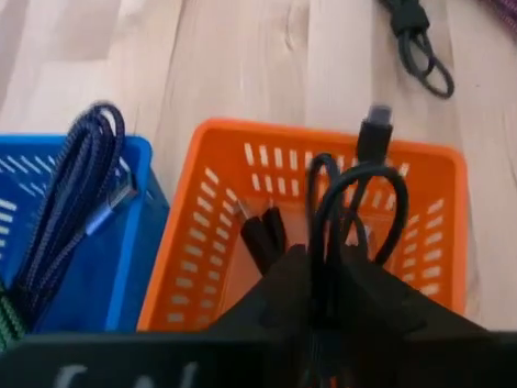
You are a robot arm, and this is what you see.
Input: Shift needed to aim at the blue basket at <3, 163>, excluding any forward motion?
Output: Correction is 15.0 centimeters left and 1.4 centimeters up.
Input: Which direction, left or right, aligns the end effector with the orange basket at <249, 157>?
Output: That's left.
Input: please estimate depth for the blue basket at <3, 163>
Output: The depth is 17.2 centimeters.
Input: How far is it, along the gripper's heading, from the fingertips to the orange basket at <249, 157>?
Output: I'd say 6.7 centimeters.
